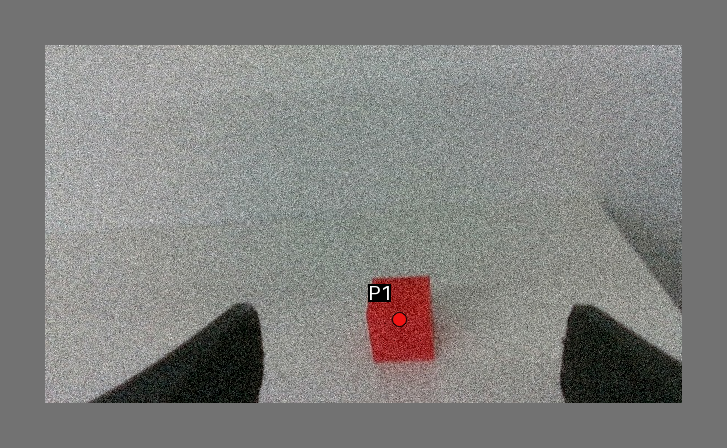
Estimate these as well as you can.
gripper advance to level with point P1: 0.23 m.
